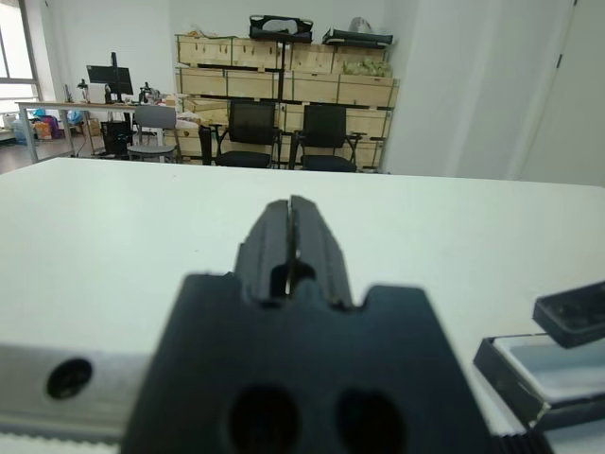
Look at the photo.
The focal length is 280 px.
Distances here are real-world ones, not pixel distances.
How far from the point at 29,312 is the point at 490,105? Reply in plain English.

About 3.35 m, straight-line.

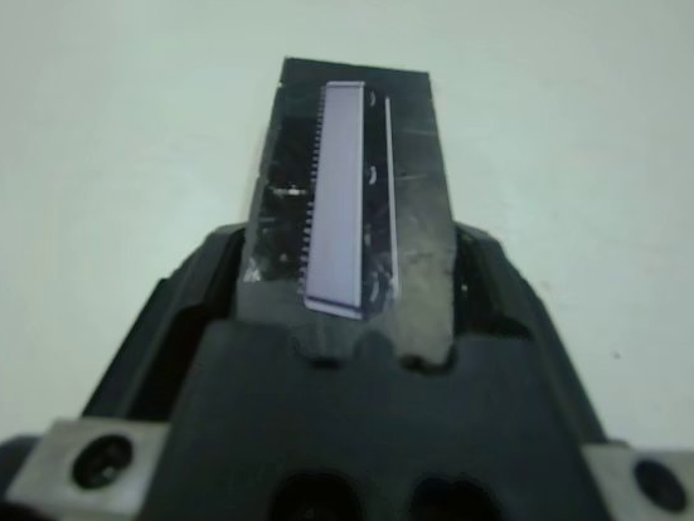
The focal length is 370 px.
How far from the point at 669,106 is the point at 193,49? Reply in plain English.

About 0.24 m, straight-line.

